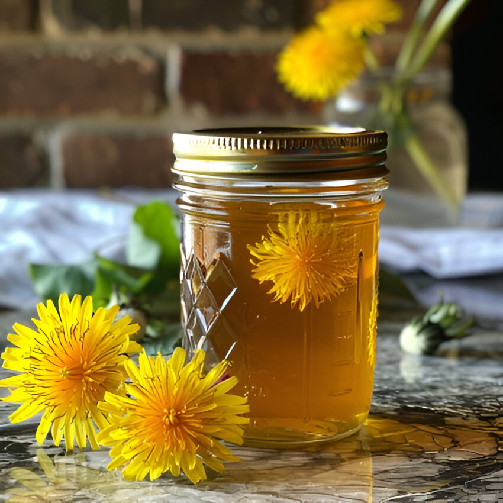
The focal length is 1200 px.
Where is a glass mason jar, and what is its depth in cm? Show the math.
Location: (284, 271)
Edge pixels: (265, 129), (305, 444)
Size in the image = sqrt((305 - 265)^2 + (444 - 129)^2) = 318 px
Actual size: about 11.1 cm
Depth = focal length * actual size / size in the image = 1200 * 11.1 / 318 = 41.9 cm
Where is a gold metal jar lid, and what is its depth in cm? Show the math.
Location: (279, 151)
Edge pixels: (174, 152), (384, 149)
Size in the image = sqrt((384 - 174)^2 + (152 - 149)^2) = 210 px
Actual size: about 7.2 cm
Depth = focal length * actual size / size in the image = 1200 * 7.2 / 210 = 41.1 cm
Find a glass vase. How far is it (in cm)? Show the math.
Location: (413, 143)
Edge pixels: (380, 74), (451, 225)
Size in the image = sqrt((451 - 380)^2 + (225 - 74)^2) = 167 px
Actual size: about 10.4 cm
Depth = focal length * actual size / size in the image = 1200 * 10.4 / 167 = 74.7 cm
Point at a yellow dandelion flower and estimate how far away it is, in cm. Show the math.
Location: (173, 418)
Edge pixels: (102, 442), (245, 399)
Size in the image = sqrt((245 - 102)^2 + (442 - 399)^2) = 149 px
Actual size: about 4.9 cm
Depth = focal length * actual size / size in the image = 1200 * 4.9 / 149 = 39.5 cm
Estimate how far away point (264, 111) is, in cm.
92.7
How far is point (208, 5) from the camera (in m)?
0.896
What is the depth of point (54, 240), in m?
0.692
